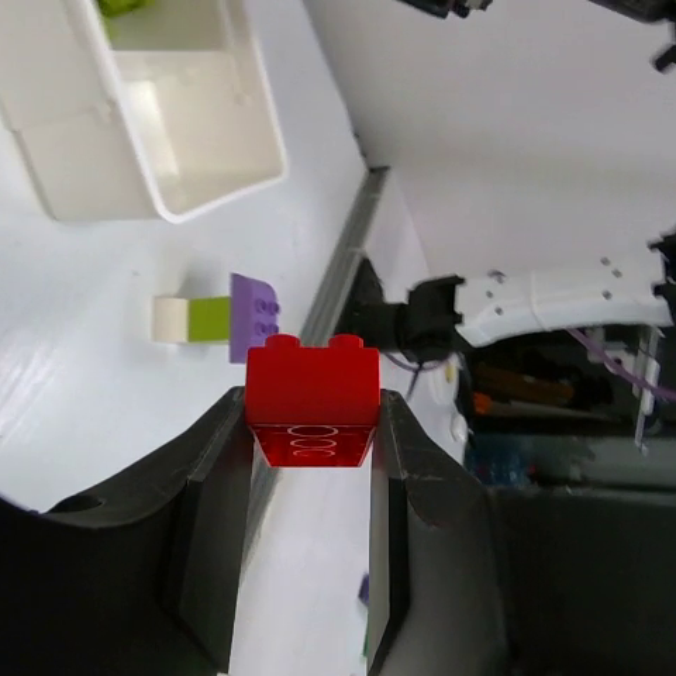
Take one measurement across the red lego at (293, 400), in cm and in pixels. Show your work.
Real size ~ 3.1 cm
Edge pixels: (245, 400), (379, 400)
Size in the image = 379 - 245 = 134 px
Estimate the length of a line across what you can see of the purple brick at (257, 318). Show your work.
Real size ~ 3.3 cm
Edge pixels: (231, 318), (276, 319)
Size in the image = sqrt((276 - 231)**2 + (319 - 318)**2) = 45 px
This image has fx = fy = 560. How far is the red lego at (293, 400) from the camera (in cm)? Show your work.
Depth = focal length * real size / size in the image = 560 * 3.1 / 134 = 13.0 cm
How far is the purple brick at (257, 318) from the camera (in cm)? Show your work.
Depth = focal length * real size / size in the image = 560 * 3.3 / 45 = 41.1 cm
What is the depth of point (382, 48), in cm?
69.6
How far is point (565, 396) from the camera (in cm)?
425.2
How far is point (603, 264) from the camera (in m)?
0.517
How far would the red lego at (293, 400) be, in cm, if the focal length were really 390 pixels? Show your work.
Depth = focal length * real size / size in the image = 390 * 3.1 / 134 = 9.0 cm
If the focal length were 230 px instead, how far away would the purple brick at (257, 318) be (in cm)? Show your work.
Depth = focal length * real size / size in the image = 230 * 3.3 / 45 = 16.9 cm
